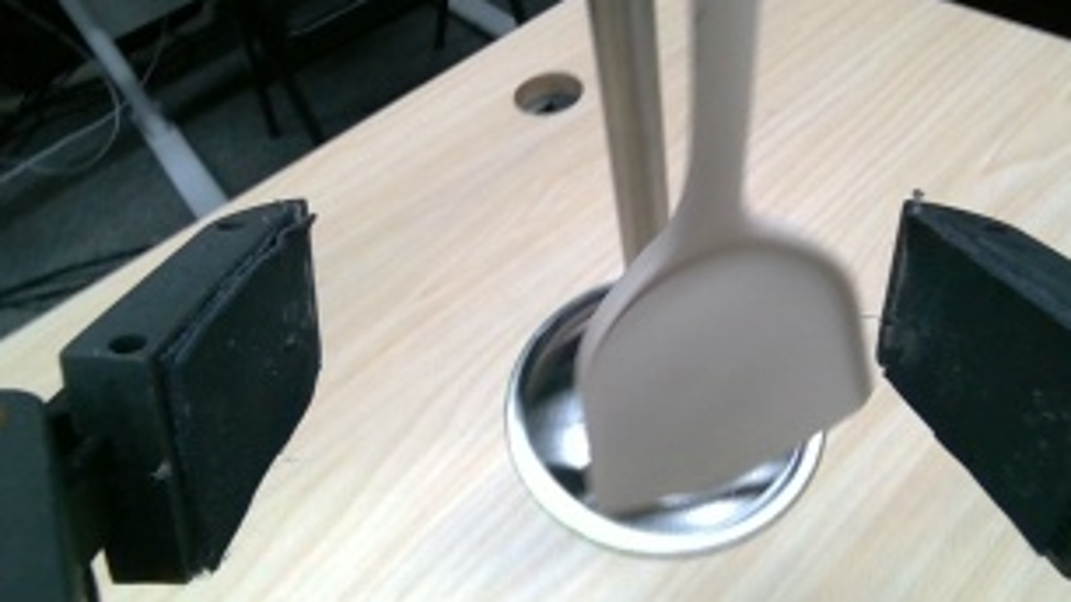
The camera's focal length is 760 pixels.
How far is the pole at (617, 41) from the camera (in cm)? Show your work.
Physical span ≈ 1.8 cm
Endpoints: (591, 44), (654, 37)
Apparent span = √((654 − 591)² + (44 − 37)²) = 63 px
Distance from the camera = focal length × physical span / apparent span = 760 × 1.8 / 63 = 21.7 cm
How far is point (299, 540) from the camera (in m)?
0.343
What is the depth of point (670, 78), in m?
0.531
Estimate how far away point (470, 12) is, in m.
1.925
